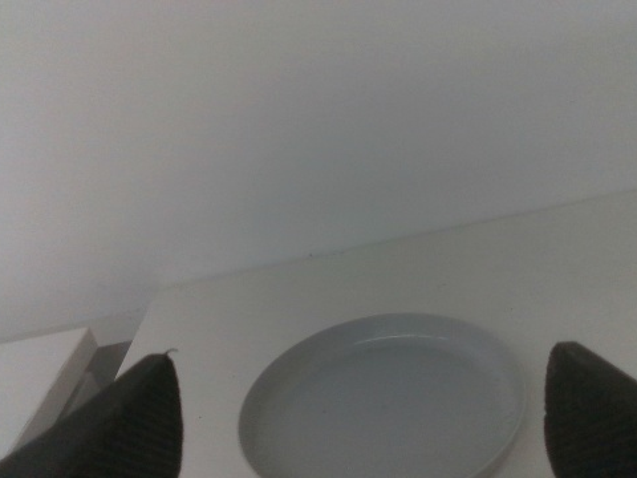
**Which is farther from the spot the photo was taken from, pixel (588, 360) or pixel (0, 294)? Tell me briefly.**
Of pixel (588, 360) and pixel (0, 294), the one sitting further away is pixel (0, 294).

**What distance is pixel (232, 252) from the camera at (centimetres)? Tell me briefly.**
The distance from the camera to pixel (232, 252) is 65.2 centimeters.

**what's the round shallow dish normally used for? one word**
Serving

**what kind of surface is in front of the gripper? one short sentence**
It's a plain, flat, pale tabletop against a white wall.

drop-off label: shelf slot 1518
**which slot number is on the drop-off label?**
Slot 1518

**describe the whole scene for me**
A shallow round grey dish sits on a pale flat surface in front of a plain white wall. Dark gripper fingers show at the lower left and lower right, and the corner of a white object is at the left edge. The lighting is dim and the image is a bit grainy.

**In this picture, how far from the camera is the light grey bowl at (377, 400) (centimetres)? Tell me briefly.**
The range from the camera to the light grey bowl at (377, 400) is 41.3 centimeters.

